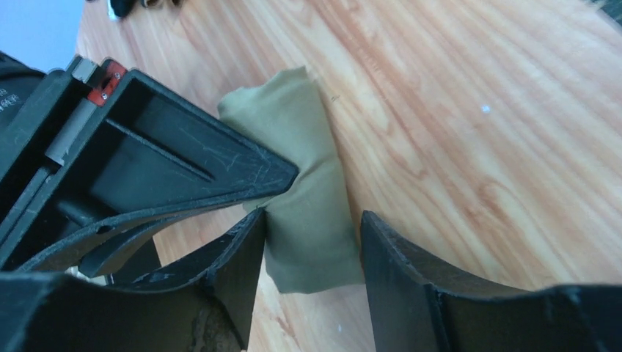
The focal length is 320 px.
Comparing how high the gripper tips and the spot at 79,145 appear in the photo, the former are lower.
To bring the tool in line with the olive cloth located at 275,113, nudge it left.
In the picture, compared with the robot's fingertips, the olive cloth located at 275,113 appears higher.
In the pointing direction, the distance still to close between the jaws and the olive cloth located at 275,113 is 35 millimeters.
